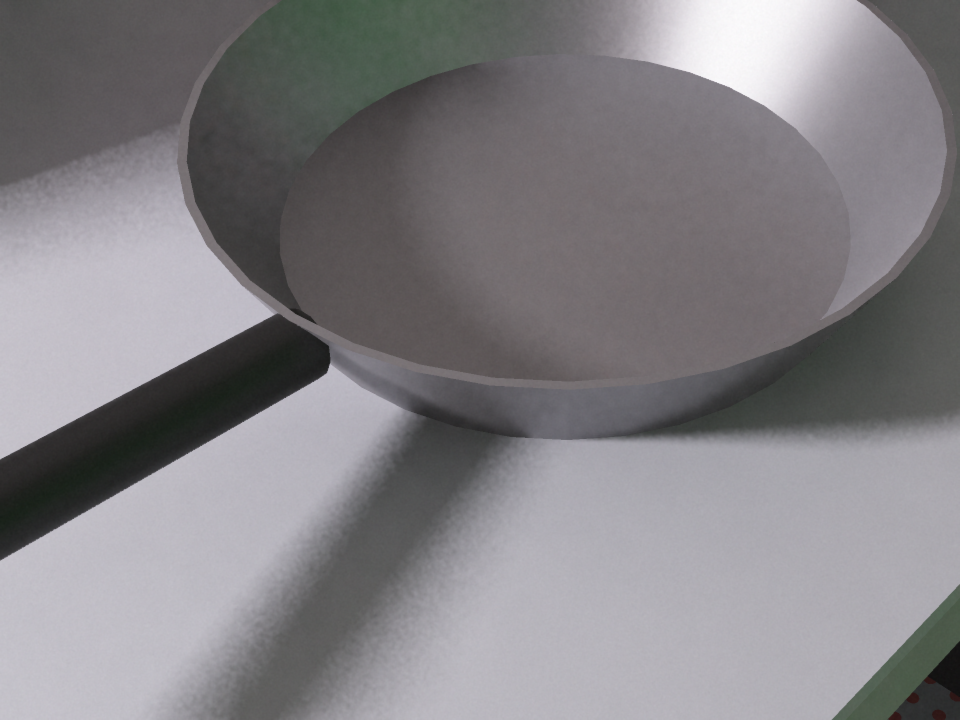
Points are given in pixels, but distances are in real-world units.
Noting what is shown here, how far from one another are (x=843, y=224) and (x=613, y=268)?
78 mm

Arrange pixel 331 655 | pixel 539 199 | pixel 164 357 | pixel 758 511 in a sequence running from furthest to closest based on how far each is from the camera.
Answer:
pixel 539 199, pixel 164 357, pixel 758 511, pixel 331 655

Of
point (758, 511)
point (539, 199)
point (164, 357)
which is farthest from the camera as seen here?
point (539, 199)

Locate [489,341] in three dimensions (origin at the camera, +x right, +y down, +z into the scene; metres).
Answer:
(0.003, -0.006, 0.547)

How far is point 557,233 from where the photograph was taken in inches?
22.93

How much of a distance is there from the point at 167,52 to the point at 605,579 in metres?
0.30

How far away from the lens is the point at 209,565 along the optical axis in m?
0.49

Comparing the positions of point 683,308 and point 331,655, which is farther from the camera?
point 683,308

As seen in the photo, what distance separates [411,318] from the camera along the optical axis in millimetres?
556

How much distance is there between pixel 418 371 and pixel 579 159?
156 millimetres

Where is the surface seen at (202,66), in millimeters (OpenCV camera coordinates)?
(-102, -108, 663)

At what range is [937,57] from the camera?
2.140 feet

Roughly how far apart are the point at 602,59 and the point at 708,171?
0.07m

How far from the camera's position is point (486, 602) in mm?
481

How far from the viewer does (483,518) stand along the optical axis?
50.2 centimetres

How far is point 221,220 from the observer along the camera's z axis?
0.55 metres

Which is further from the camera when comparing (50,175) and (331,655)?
(50,175)

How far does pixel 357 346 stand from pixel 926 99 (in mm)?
205

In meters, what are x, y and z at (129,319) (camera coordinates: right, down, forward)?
(-0.110, -0.013, 0.565)

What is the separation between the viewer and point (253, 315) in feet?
1.85

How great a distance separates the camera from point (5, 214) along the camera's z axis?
0.60m

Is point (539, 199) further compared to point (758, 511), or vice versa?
point (539, 199)

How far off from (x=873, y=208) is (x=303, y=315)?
19.1cm
